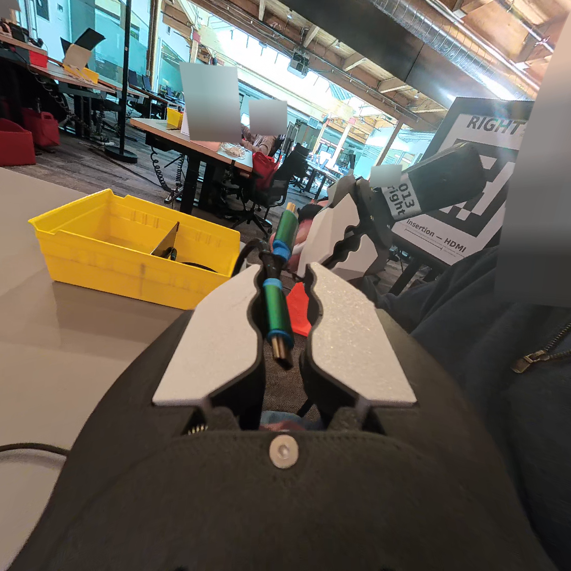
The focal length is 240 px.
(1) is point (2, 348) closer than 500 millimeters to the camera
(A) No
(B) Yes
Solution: (B)
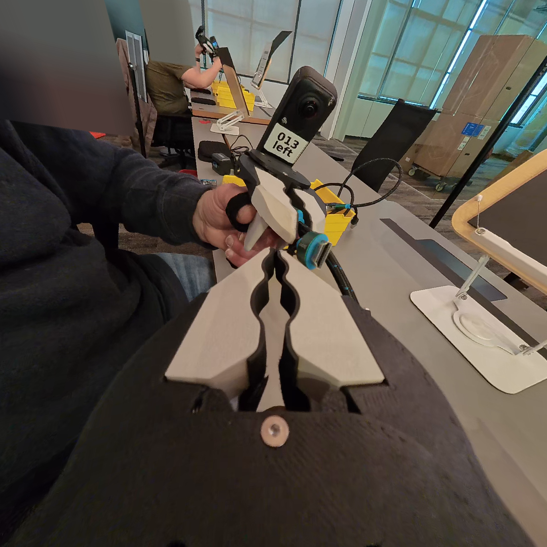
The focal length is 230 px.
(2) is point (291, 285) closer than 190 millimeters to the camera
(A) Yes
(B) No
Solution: (A)
